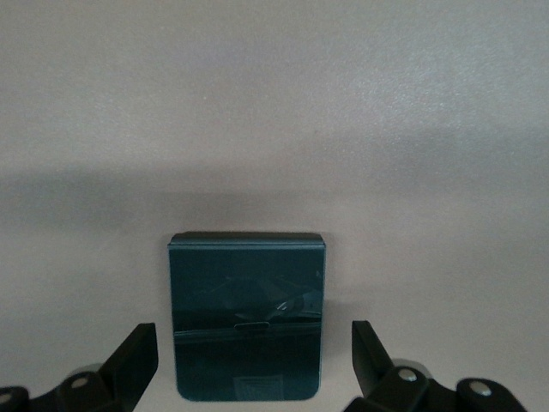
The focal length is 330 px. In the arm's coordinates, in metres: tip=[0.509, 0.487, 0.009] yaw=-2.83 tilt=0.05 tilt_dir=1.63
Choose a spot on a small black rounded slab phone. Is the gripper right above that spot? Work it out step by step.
Small black rounded slab phone: pixel (247, 313)
Where the gripper would land: (254, 328)
Offset right in the image ≈ -0.003 m
Offset up in the image ≈ 0.011 m
Image right, in the arm's axes = (cos(yaw), sin(yaw)) = (cos(-2.83), sin(-2.83)) = (-0.952, -0.307)
Image up, in the arm's axes = (-sin(yaw), cos(yaw)) = (0.307, -0.952)
Move = offset right × image right + offset up × image up = -0.003 × (-0.952, -0.307) + 0.011 × (0.307, -0.952) = (0.006, -0.010) m
Goal = tip + move = (0.509, 0.487) + (0.006, -0.010) = (0.515, 0.477) m
Distance to move = √(0.006² + (-0.010)²) = 0.012 m
Lined up (within 0.02 m)? 0.012 < 0.02, so yes
